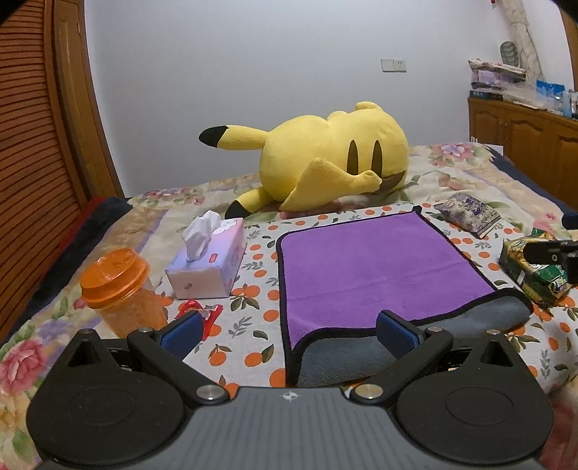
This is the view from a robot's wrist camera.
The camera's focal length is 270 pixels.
Distance of the bed at pixel <470, 174> from the lens in centimetres? No need to be exact. Say it as you would aloud.
Answer: seventy-four centimetres
What is the distance between the camera and the spot at pixel <337, 141> in centimetres? No need to be exact. Say it as you would aloud.
Answer: sixty-one centimetres
40 centimetres: is the spot at pixel <157, 235> farther than that from the camera? Write 1 for yes and 0 for no.
Answer: 1
Give me the range from the camera to the spot at pixel <150, 39>. In centimetres, please. No need to be exact. Say it as you would aloud.
Answer: one hundred seventeen centimetres
Which lies at the greater depth: the spot at pixel <198, 221> or the spot at pixel <453, 111>?
Answer: the spot at pixel <453, 111>
Let me know whether the spot at pixel <454, 156> is farther from the camera than 68 centimetres. Write 1 for yes and 0 for no.
Answer: 1
